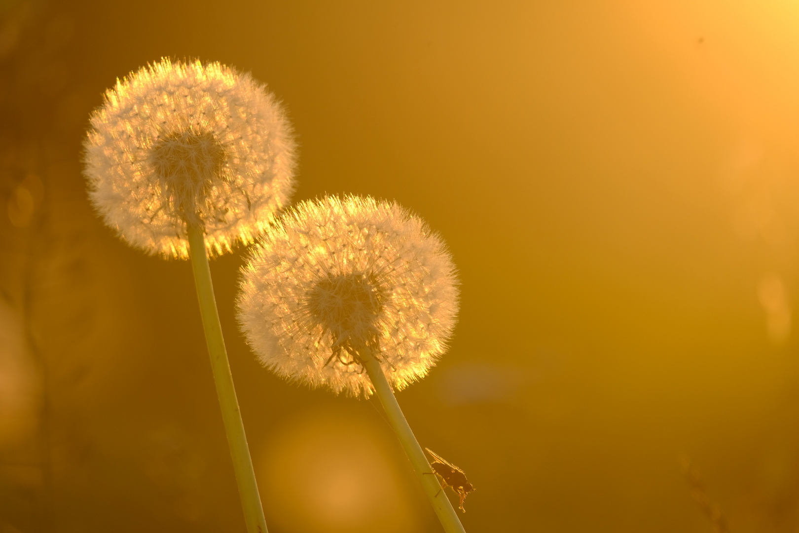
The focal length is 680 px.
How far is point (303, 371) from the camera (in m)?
0.133
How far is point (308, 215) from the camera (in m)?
0.136
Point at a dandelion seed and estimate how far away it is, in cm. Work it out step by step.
Position in the image: (348, 294)
Edge pixels: (238, 302), (455, 289)
Apparent size = sqrt((455 - 238)^2 + (302 - 289)^2) = 217 px
Real size: about 4.3 cm
Depth = focal length * real size / apparent size = 680 * 4.3 / 217 = 13.5 cm
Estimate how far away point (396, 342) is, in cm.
13.5
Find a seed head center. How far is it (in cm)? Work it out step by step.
Position in the image: (188, 168)
Edge pixels: (184, 216), (190, 131)
Apparent size = sqrt((190 - 184)^2 + (216 - 131)^2) = 85 px
Real size: about 1.7 cm
Depth = focal length * real size / apparent size = 680 * 1.7 / 85 = 13.6 cm
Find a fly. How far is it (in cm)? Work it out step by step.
Position in the image: (451, 476)
Edge pixels: (426, 447), (465, 512)
Apparent size = sqrt((465 - 426)^2 + (512 - 447)^2) = 76 px
Real size: about 1.4 cm
Depth = focal length * real size / apparent size = 680 * 1.4 / 76 = 12.5 cm
